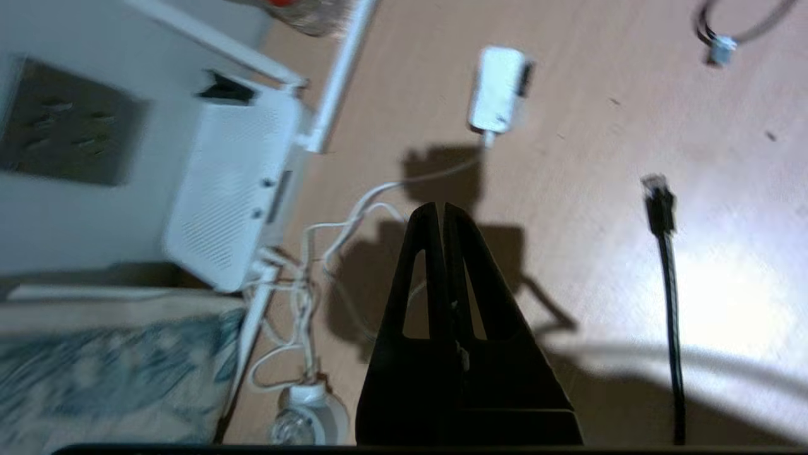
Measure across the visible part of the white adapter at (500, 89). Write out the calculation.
Real span ≈ 5.9 cm
Opposite edges: (493, 131), (508, 48)
Apparent span = √((508 − 493)² + (131 − 48)²) = 84 px
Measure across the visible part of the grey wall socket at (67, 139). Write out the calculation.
Real span ≈ 8.5 cm
Opposite edges: (56, 180), (86, 77)
Apparent span = √((86 − 56)² + (180 − 77)²) = 107 px
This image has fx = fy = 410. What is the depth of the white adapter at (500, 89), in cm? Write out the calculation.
Distance from the camera = focal length × real span / apparent span = 410 × 5.9 / 84 = 28.8 cm
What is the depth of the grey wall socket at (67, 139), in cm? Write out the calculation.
Distance from the camera = focal length × real span / apparent span = 410 × 8.5 / 107 = 32.6 cm
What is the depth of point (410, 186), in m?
0.38
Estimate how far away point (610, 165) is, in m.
0.32
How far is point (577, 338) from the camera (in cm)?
31.9
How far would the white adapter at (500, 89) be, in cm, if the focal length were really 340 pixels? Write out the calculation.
Distance from the camera = focal length × real span / apparent span = 340 × 5.9 / 84 = 23.9 cm
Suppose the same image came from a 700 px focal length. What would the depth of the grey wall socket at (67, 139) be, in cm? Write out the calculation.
Distance from the camera = focal length × real span / apparent span = 700 × 8.5 / 107 = 55.6 cm
